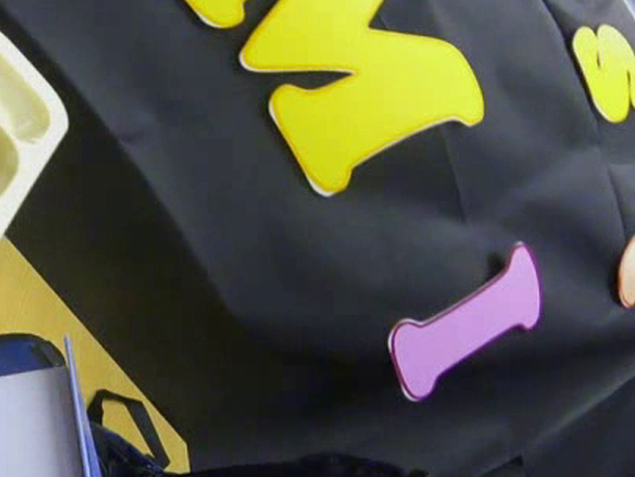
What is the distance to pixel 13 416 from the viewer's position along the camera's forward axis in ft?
0.357

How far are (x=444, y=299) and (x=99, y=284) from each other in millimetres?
455

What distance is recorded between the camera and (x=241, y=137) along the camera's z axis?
541 millimetres

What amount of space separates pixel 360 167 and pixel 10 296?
0.441 m

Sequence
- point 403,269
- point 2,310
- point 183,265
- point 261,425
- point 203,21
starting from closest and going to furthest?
point 2,310 < point 203,21 < point 183,265 < point 403,269 < point 261,425

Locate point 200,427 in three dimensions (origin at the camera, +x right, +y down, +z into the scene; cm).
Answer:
(-17.1, 33.7, 72.4)

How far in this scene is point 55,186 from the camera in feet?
1.569

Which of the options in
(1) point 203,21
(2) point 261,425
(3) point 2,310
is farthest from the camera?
(2) point 261,425

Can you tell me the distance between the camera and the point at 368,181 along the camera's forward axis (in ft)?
2.021

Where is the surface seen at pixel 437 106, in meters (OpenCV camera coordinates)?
(0.175, -0.191, 0.620)

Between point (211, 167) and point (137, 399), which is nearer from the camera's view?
point (211, 167)

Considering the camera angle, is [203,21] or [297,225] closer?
[203,21]

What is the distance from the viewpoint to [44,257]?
51.8cm

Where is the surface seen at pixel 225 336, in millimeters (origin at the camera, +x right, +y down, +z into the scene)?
(-119, 143, 630)

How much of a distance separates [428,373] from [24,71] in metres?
0.653

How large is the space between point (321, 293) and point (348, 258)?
61mm

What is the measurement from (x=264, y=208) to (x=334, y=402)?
35.5 cm

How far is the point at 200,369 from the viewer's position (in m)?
0.657

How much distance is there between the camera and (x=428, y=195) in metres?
0.649

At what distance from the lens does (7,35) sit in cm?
39.2

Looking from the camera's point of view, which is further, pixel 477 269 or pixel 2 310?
pixel 477 269

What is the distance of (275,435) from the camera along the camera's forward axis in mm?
751

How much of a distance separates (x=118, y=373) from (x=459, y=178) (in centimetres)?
56.4
